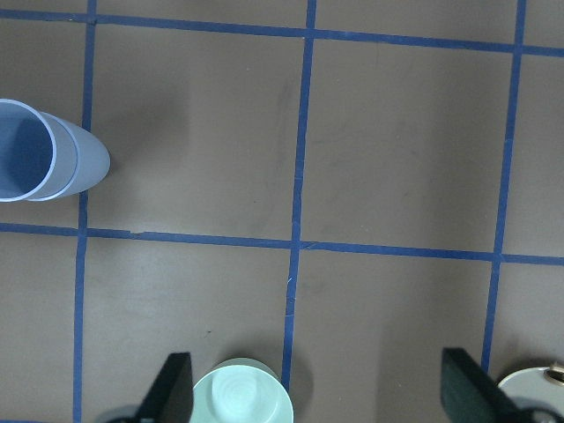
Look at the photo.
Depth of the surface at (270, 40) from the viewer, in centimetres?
Around 45.4 centimetres.
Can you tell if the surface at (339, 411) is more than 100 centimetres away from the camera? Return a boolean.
False
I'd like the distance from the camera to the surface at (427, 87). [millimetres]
Somewhere near 460 millimetres.
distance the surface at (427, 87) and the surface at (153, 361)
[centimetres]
That's roughly 44.7 centimetres.
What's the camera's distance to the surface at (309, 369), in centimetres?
That's 48.6 centimetres.
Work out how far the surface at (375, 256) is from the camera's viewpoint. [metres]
Roughly 0.475 metres from the viewpoint.
